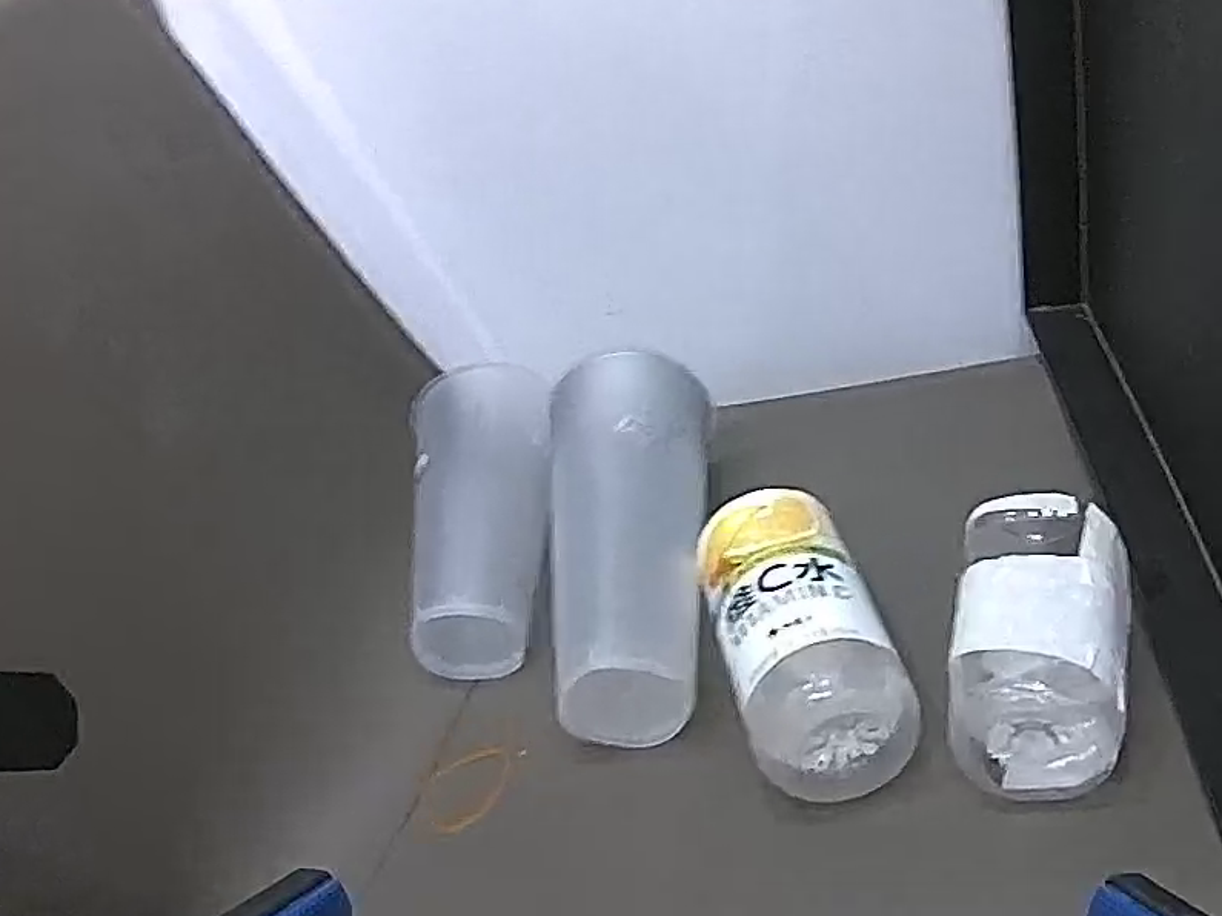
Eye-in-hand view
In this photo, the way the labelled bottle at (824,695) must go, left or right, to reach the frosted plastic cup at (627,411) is left.
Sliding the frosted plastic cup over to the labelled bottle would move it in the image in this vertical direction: down.
